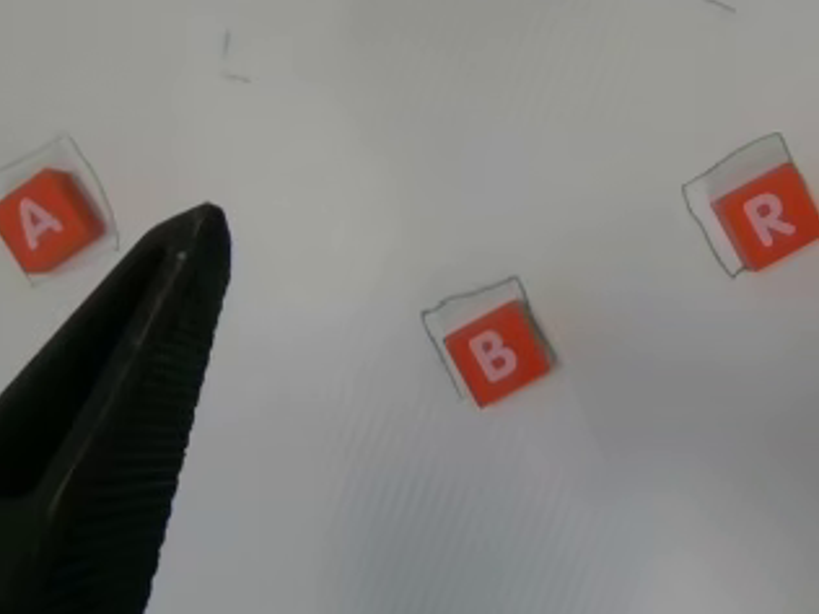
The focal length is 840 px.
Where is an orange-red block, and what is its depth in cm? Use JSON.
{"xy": [496, 348], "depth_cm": 30.4}
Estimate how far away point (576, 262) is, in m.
0.316
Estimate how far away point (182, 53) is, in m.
0.324
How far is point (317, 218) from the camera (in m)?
0.322
